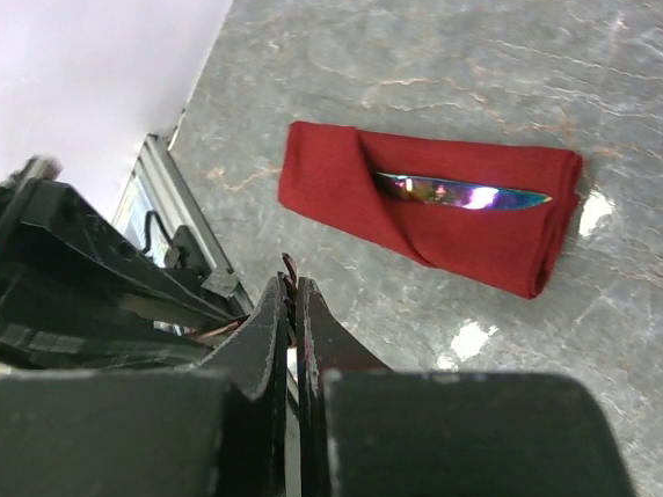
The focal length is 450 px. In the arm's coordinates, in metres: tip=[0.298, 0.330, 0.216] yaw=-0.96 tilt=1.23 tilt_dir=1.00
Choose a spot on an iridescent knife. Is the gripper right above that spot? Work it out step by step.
Iridescent knife: pixel (414, 189)
Where the gripper would land: (518, 298)
Gap right in the picture ≈ -0.067 m
Gap up in the picture ≈ 0.084 m
Picture right, in the arm's axes = (cos(yaw), sin(yaw)) = (cos(-0.96), sin(-0.96)) = (0.574, -0.819)
Picture up, in the arm's axes = (-sin(yaw), cos(yaw)) = (0.819, 0.574)
Move = gap right * picture right + gap up * picture up = -0.067 * (0.574, -0.819) + 0.084 * (0.819, 0.574) = (0.030, 0.103) m
Target = tip + move = (0.298, 0.330) + (0.030, 0.103) = (0.328, 0.433) m
Length of the move = sqrt(0.030^2 + 0.103^2) = 0.107 m
Lined up (within 0.02 m)? 0.107 >= 0.02, so no
